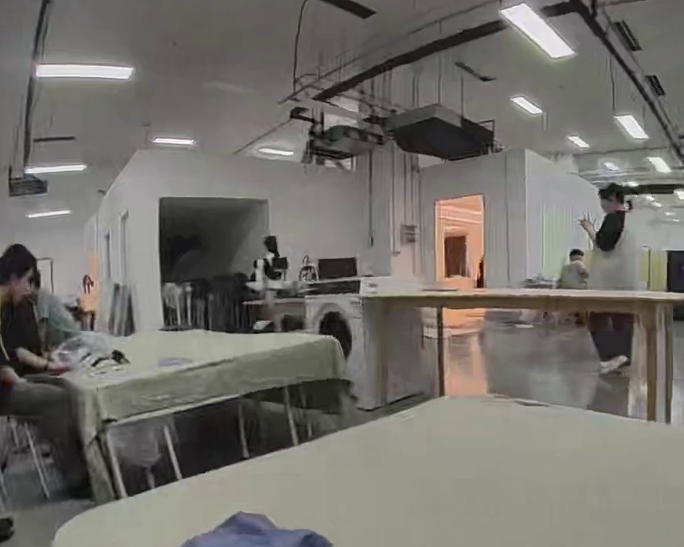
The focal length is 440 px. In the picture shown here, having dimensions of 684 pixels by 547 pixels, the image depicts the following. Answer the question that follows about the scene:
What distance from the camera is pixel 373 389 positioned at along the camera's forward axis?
8.615 ft

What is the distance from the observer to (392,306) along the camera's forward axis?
2625mm

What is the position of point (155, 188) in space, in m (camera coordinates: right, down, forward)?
(-2.859, -1.361, 6.463)

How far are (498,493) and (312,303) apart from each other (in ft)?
8.154

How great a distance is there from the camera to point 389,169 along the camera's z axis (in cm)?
813.2

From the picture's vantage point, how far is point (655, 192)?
6.215 metres

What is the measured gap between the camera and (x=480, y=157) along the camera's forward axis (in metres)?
7.406

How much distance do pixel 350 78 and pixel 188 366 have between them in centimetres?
553.1

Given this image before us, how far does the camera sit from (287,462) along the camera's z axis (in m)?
0.876

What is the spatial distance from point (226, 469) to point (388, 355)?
192.0 centimetres

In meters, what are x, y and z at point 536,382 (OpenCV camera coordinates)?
(1.598, 0.882, 3.299)

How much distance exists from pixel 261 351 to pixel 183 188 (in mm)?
5583

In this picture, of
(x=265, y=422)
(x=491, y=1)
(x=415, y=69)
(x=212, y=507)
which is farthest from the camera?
(x=415, y=69)

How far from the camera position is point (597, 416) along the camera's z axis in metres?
0.904

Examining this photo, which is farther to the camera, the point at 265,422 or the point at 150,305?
the point at 150,305

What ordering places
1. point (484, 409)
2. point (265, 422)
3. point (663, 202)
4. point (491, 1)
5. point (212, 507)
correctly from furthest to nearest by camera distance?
point (663, 202) → point (491, 1) → point (265, 422) → point (484, 409) → point (212, 507)

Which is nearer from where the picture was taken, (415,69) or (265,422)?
(265,422)

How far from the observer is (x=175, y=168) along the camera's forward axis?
665.5 cm

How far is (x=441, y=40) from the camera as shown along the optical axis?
4810 mm

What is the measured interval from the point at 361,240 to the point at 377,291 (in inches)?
223.76

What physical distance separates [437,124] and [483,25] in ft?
7.729

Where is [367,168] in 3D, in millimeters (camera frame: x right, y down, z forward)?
(407, -2035, 8539)

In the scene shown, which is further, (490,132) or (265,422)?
(490,132)
